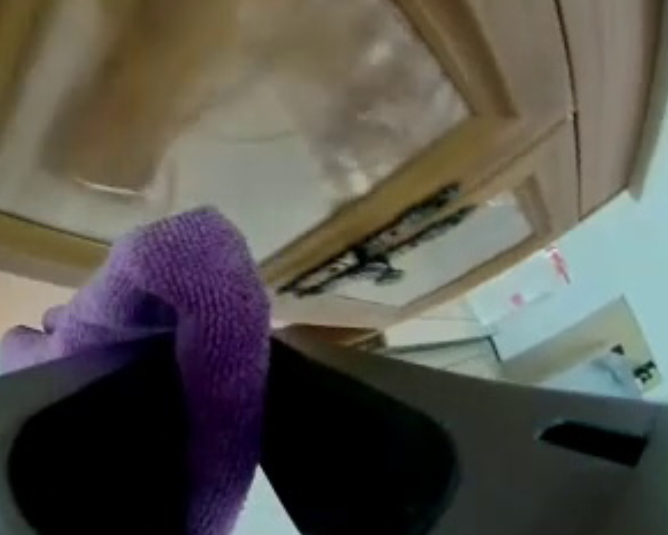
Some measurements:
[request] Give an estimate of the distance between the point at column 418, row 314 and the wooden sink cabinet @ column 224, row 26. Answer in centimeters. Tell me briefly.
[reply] 47.3cm
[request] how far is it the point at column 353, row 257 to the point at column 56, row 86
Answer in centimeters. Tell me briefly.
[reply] Roughly 20.7cm.
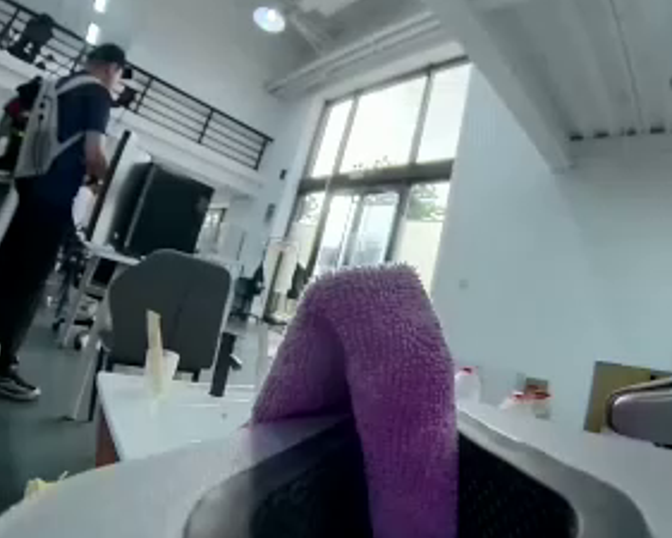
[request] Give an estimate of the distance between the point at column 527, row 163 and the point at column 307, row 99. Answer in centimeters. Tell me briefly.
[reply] 492.7cm
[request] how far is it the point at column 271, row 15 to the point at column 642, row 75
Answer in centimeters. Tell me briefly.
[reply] Roughly 557.0cm.
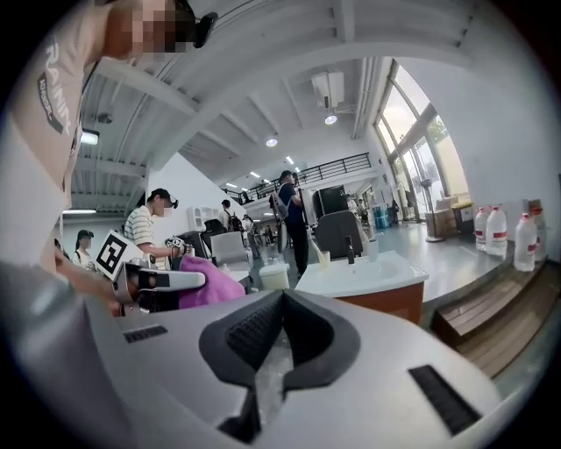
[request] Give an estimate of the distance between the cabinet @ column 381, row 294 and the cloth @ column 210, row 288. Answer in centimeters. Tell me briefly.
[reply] 61.8cm
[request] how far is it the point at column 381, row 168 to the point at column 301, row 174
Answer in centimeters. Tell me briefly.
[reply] Roughly 385.3cm.
